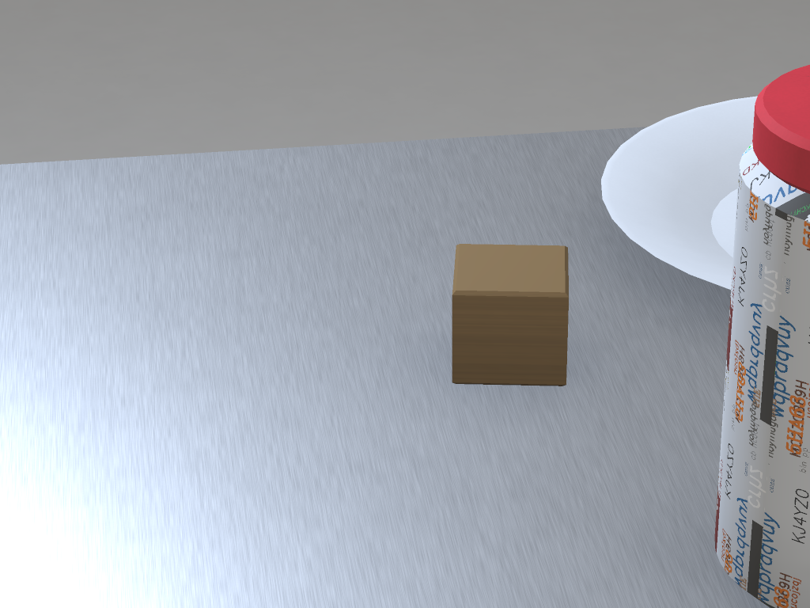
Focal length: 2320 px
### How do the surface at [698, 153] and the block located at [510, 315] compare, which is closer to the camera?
the block located at [510, 315]

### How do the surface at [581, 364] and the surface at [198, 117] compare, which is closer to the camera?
the surface at [581, 364]

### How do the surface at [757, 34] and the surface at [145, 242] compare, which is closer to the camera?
the surface at [145, 242]

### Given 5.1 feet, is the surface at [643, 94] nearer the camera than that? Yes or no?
no

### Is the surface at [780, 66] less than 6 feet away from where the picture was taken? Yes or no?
no

